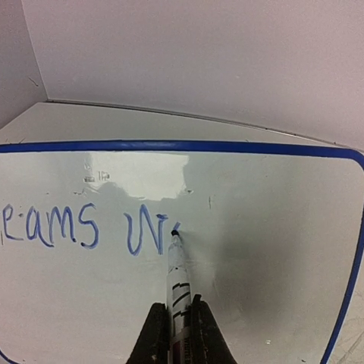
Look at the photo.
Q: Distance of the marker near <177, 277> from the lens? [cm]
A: roughly 10.6 centimeters
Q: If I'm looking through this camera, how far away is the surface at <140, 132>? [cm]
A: roughly 52.7 centimeters
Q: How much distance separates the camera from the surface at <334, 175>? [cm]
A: roughly 12.8 centimeters
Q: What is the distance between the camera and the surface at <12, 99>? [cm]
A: roughly 65.0 centimeters
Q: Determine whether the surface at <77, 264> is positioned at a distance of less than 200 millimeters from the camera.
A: yes
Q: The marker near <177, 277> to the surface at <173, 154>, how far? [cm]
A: roughly 6.0 centimeters
